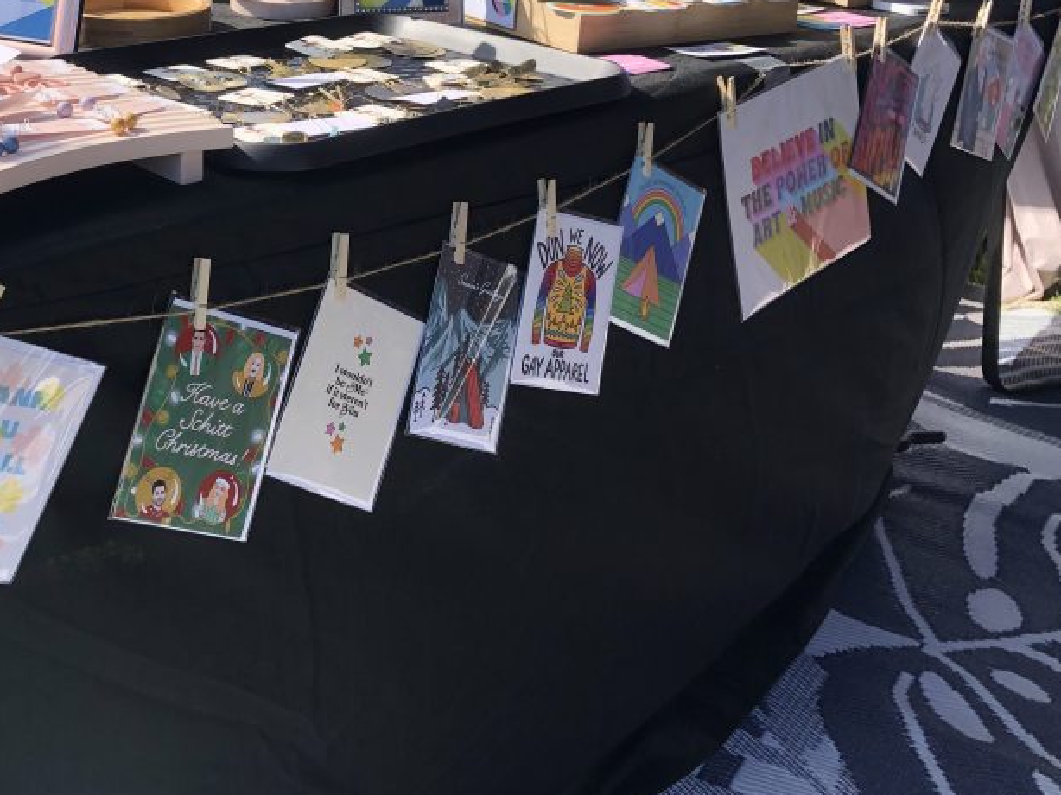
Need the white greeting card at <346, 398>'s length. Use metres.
Around 0.15 meters
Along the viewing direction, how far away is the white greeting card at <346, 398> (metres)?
Around 1.52 meters
